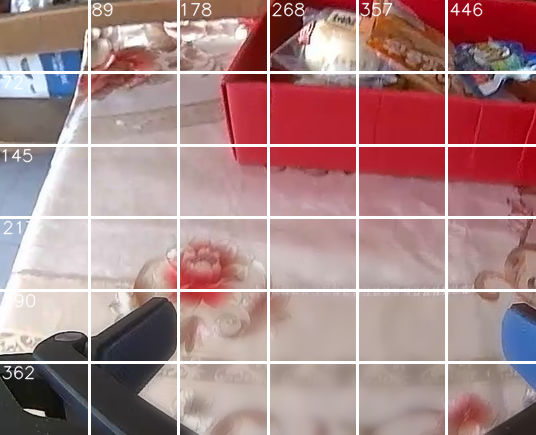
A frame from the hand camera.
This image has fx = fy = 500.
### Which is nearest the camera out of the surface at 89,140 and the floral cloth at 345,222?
the floral cloth at 345,222

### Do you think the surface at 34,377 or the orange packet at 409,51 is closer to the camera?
the surface at 34,377

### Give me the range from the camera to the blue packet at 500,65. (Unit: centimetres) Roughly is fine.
34 cm

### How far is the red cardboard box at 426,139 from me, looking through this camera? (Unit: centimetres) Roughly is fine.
31 cm

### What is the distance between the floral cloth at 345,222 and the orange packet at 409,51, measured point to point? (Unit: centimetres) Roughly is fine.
12 cm

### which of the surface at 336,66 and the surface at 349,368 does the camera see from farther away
the surface at 336,66

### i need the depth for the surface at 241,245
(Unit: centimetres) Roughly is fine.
31 cm

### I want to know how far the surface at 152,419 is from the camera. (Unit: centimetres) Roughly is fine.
7 cm

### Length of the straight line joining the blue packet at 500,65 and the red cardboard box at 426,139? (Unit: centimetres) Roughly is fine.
10 cm

